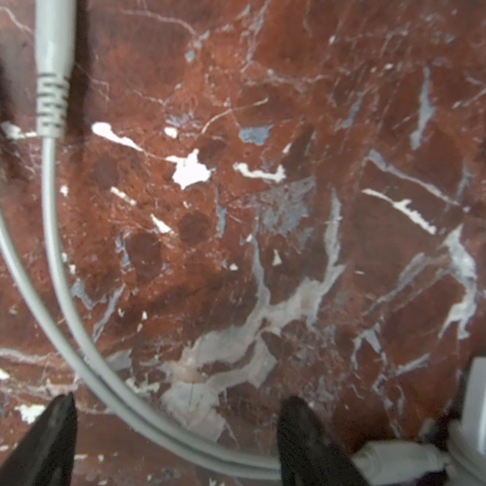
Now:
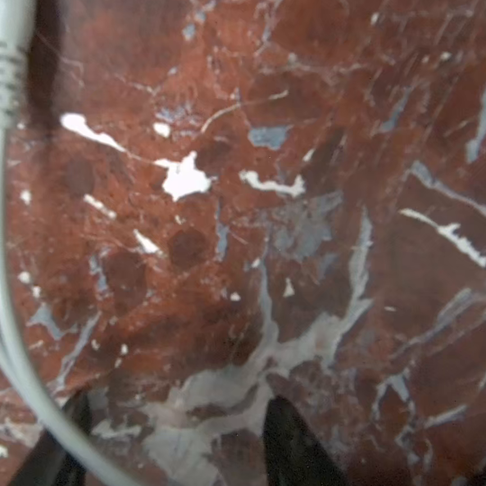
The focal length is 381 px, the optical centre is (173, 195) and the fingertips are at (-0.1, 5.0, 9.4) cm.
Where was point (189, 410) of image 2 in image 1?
[199, 367]
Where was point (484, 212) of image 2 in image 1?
[429, 189]
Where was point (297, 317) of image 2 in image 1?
[284, 283]
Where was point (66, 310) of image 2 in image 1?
[97, 284]
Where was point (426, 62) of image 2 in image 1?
[374, 71]
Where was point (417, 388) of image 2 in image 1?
[387, 340]
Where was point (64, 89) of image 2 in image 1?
[94, 103]
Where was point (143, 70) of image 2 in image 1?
[155, 86]
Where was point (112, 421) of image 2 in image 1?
[135, 379]
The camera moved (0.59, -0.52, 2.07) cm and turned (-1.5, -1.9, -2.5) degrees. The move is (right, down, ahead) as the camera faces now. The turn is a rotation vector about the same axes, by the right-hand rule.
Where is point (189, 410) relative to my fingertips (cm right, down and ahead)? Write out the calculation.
Same point in image 1: (199, 367)
Lens distortion: small
Corrected for the turn = (199, 367) rotated by (1.5, 1.9, 2.5) degrees = (204, 357)
Shift in y = 357 - 410 = -53 px
Pixels from centre = 357 - 195 = 162 px
Depth = (focal length * move down - pixels from centre * move ahead) / shift = (381 * (-0.52) - 162 * 2.07) / (-53) = (-198.12 - 335.34) / (-53) = -533.46 / (-53) = 10.1 cm
Right of the camera ~ 0.4 cm
Down from the camera ~ 5.3 cm
Offset = (right, down, depth) - fingertips = (0.4, 5.3, 10.1) - (-0.1, 5.0, 9.4) = (0.5, 0.3, 0.7) cm
Between the fingers? yes
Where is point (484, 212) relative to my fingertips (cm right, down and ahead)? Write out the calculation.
Same point in image 1: (429, 189)
Lens distortion: small
Corrected for the turn = (429, 189) rotated by (1.5, 1.9, 2.5) degrees = (448, 190)
Shift in x = 448 - 484 = -36 px
Pixels from centre = 448 - 173 = 275 px
Depth = (focal length * move right - pixels from centre * move ahead) / shift = (381 * 0.59 - 275 * 2.07) / (-36) = (224.79 - 569.25) / (-36) = -344.46 / (-36) = 9.6 cm
Right of the camera = (x - centre x) * depth / focal length = (484 - 173) * 9.6 / 381 = 7.8 cm
Down from the camera = (y - centre y) * depth / focal length = (212 - 195) * 9.6 / 381 = 0.4 cm
Offset = (right, down, depth) - fingertips = (7.8, 0.4, 9.6) - (-0.1, 5.0, 9.4) = (7.9, -4.6, 0.2) cm
Between the fingers? no
